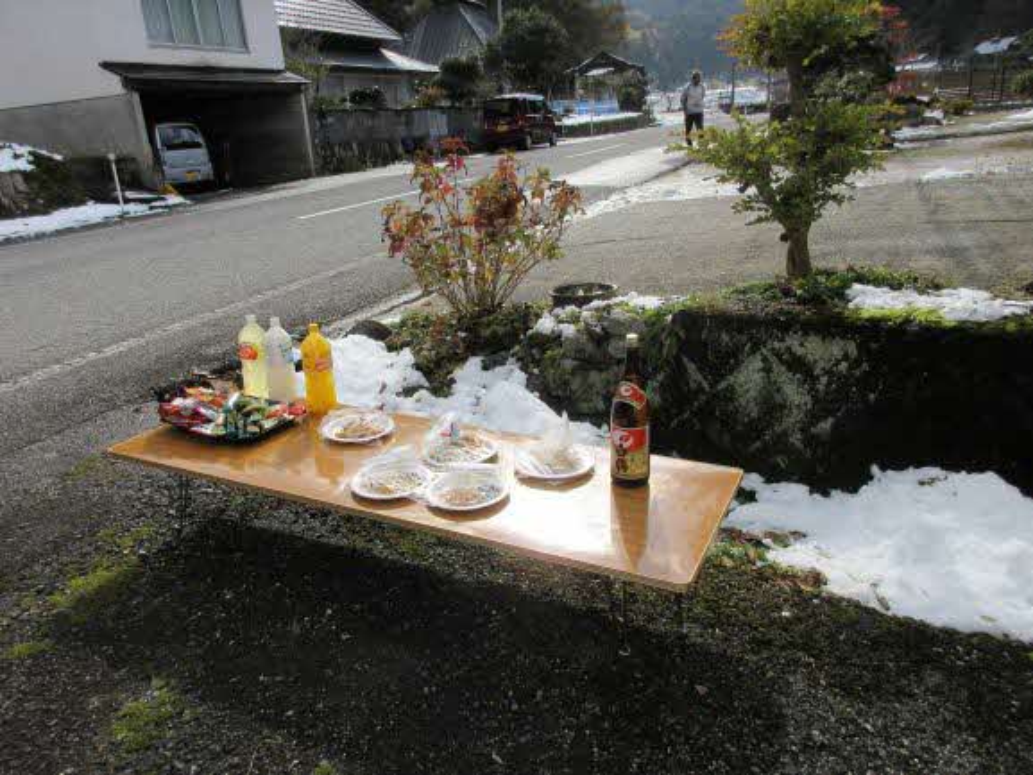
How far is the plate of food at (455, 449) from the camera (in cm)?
296.5
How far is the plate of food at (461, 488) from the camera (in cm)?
263.3
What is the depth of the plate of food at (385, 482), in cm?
273.0
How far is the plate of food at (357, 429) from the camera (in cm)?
324.8
